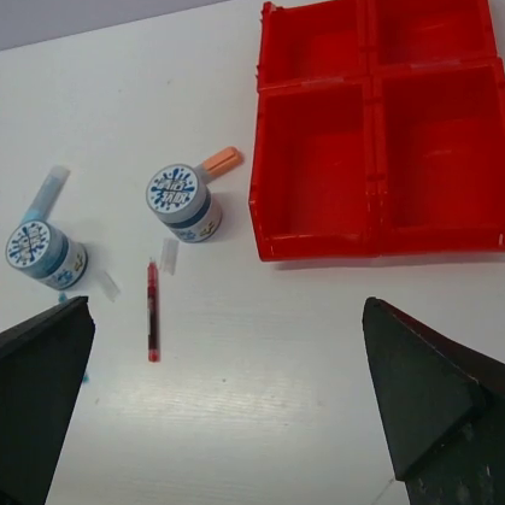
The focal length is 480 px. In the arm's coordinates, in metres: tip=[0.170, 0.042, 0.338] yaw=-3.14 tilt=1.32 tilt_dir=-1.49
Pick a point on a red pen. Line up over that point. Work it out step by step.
Red pen: pixel (152, 264)
Spot straight below the gripper: (350, 415)
Gap right in the image ≈ -0.215 m
Gap up in the image ≈ 0.174 m
Image right, in the arm's axes = (cos(yaw), sin(yaw)) = (cos(-3.14), sin(-3.14)) = (-1.000, -0.002)
Image up, in the arm's axes = (-sin(yaw), cos(yaw)) = (0.002, -1.000)
Move = gap right × image right + gap up × image up = -0.215 × (-1.000, -0.002) + 0.174 × (0.002, -1.000) = (0.215, -0.174) m
New position = tip + move = (0.170, 0.042) + (0.215, -0.174) = (0.385, -0.132) m
Length of the move = √(0.215² + (-0.174)²) = 0.277 m
Lined up before the move (within 0.02 m)? 0.277 ≥ 0.02, so no
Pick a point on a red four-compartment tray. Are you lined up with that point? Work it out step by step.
Red four-compartment tray: pixel (374, 110)
Spot straight below the gripper: (350, 415)
Gap right in the image ≈ 0.055 m
Gap up in the image ≈ 0.273 m
Image right, in the arm's axes = (cos(yaw), sin(yaw)) = (cos(-3.14), sin(-3.14)) = (-1.000, -0.002)
Image up, in the arm's axes = (-sin(yaw), cos(yaw)) = (0.002, -1.000)
Move = gap right × image right + gap up × image up = 0.055 × (-1.000, -0.002) + 0.273 × (0.002, -1.000) = (-0.054, -0.273) m
New position = tip + move = (0.170, 0.042) + (-0.054, -0.273) = (0.116, -0.231) m
Length of the move = √((-0.054)² + (-0.273)²) = 0.278 m
Lined up (within 0.02 m)? 0.278 ≥ 0.02, so no
